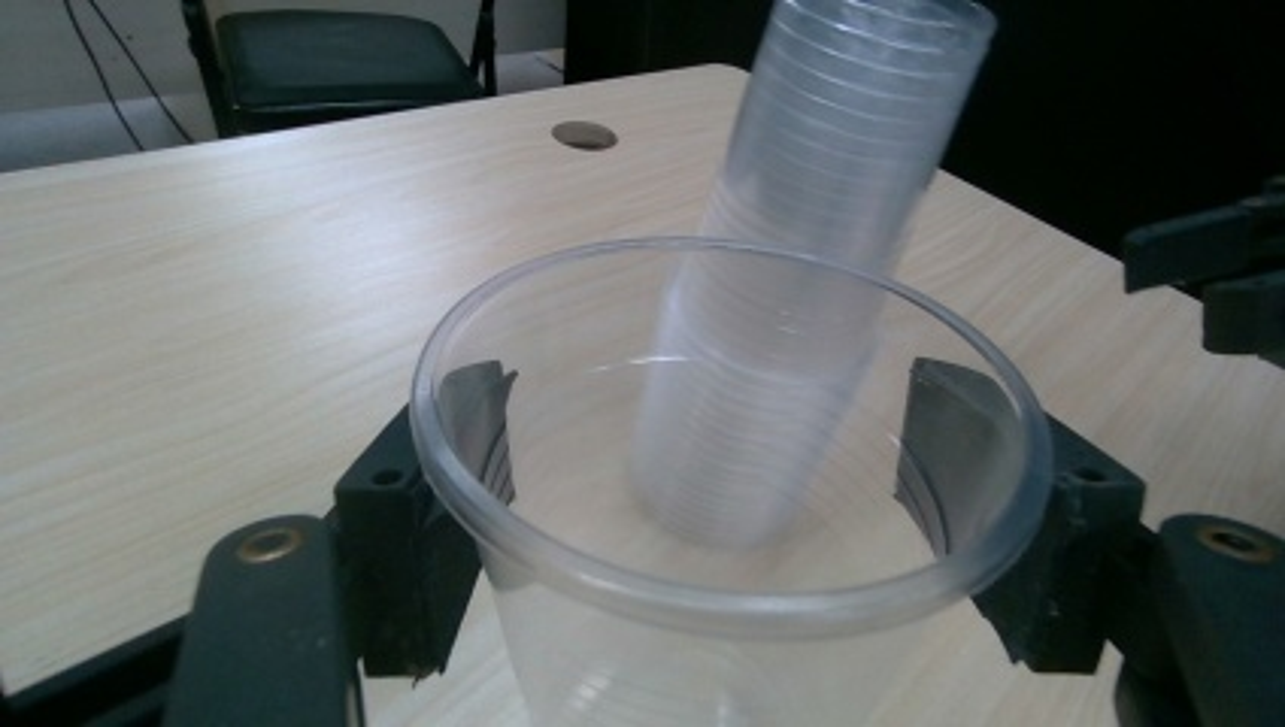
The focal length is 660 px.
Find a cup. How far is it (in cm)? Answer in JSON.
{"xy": [677, 628], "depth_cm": 5.8}
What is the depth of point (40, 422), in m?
0.243
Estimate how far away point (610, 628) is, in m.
0.064
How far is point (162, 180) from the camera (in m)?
0.365
